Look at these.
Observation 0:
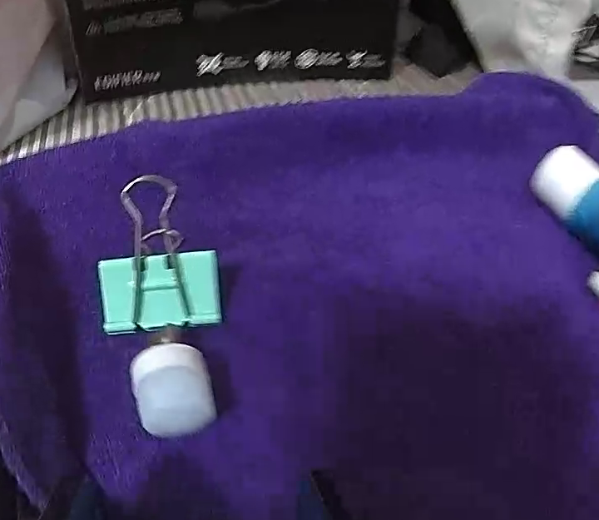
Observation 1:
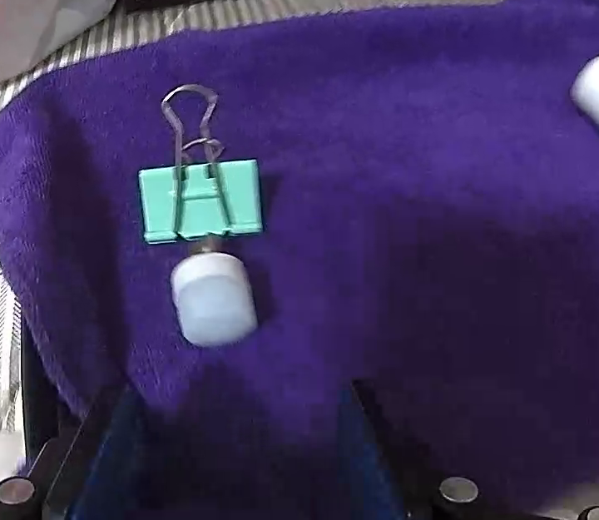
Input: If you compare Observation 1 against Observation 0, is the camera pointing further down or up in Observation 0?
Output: Up.
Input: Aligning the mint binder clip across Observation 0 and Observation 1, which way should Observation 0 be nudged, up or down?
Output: Up.
